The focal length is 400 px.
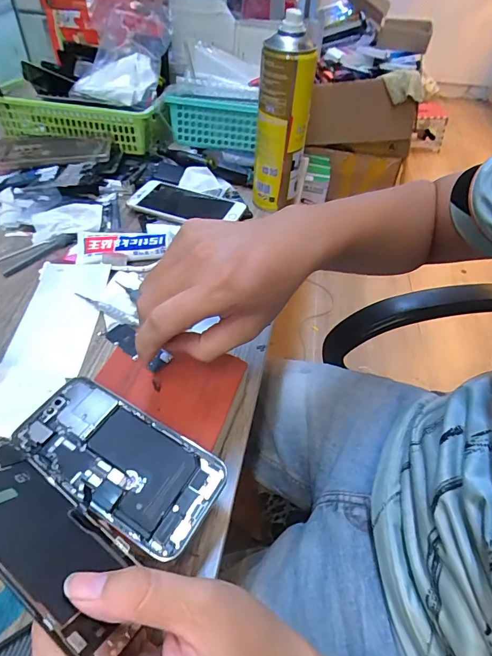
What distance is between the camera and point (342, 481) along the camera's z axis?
0.46m

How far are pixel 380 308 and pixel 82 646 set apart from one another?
0.54 meters

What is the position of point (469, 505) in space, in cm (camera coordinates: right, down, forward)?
(17.1, 13.6, 30.7)

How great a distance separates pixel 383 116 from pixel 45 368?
1632 mm

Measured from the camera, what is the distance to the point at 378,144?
164.5 centimetres

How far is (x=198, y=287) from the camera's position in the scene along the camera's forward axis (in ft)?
0.84

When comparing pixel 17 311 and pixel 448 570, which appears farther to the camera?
pixel 17 311

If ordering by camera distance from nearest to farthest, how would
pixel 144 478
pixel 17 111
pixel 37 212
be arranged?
1. pixel 144 478
2. pixel 37 212
3. pixel 17 111

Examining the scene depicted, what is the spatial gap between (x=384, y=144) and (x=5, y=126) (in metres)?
1.43

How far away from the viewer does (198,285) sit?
0.26 meters

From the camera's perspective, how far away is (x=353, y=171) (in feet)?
5.51

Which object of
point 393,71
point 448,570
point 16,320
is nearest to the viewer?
point 448,570

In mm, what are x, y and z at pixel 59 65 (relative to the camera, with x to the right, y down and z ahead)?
(-330, -465, 707)

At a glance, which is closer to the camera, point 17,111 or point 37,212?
point 37,212

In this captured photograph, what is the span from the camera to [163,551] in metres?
0.24

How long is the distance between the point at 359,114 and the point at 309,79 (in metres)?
1.28

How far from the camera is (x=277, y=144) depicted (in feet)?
1.67

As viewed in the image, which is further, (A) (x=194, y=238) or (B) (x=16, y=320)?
(B) (x=16, y=320)

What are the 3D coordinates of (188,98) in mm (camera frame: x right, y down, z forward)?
(-88, -352, 615)

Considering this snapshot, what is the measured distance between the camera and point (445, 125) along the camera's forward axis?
2.28 metres

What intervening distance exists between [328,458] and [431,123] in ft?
7.85

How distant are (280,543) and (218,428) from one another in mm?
225

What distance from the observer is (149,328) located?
261 mm
